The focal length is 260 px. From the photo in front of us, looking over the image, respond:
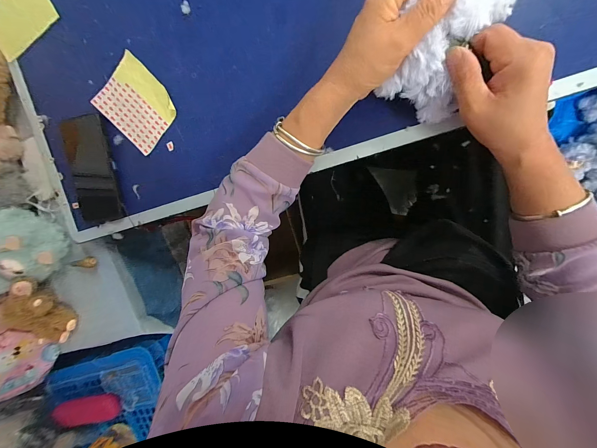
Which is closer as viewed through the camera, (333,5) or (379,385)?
(379,385)

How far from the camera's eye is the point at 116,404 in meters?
0.51

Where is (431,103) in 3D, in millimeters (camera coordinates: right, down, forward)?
(144, -130, 280)

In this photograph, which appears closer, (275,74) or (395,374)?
(395,374)

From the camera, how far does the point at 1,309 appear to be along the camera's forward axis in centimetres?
45.4

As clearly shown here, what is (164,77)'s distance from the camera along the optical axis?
377 mm

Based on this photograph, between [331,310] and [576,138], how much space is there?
903 mm

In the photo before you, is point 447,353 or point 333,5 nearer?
point 447,353

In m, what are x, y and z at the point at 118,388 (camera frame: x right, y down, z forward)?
(-0.350, 0.321, 0.503)

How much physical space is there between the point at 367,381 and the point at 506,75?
288mm

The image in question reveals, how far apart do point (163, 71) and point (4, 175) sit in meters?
0.36

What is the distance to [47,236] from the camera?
0.45 metres

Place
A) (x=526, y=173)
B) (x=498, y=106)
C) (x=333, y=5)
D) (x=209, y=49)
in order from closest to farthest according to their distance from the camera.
(x=498, y=106) → (x=526, y=173) → (x=333, y=5) → (x=209, y=49)

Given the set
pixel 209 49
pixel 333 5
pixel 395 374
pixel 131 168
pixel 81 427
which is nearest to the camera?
pixel 395 374

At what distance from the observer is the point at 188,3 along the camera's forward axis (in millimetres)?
357

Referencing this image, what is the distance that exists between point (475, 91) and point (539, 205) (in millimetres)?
140

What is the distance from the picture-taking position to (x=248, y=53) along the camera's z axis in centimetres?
35.7

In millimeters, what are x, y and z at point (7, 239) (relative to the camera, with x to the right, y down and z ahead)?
(-465, 25, 412)

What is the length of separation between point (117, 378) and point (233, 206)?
0.46 m

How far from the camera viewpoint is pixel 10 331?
1.509 ft

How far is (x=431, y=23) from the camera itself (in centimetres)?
23.1

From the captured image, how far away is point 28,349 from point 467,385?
691 millimetres

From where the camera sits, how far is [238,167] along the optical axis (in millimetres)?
313
